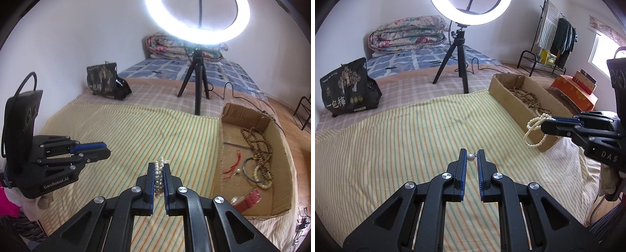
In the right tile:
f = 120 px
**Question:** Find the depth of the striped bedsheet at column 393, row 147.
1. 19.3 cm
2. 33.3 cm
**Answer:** 1

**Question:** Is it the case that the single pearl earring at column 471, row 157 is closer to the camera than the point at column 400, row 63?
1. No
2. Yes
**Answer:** 2

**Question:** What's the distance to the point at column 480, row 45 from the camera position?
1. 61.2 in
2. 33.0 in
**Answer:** 1

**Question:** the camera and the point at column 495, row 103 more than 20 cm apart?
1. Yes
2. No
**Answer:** 1

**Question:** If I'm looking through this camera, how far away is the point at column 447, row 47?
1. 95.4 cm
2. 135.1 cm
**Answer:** 1

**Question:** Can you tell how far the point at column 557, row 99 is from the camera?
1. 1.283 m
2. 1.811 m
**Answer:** 1

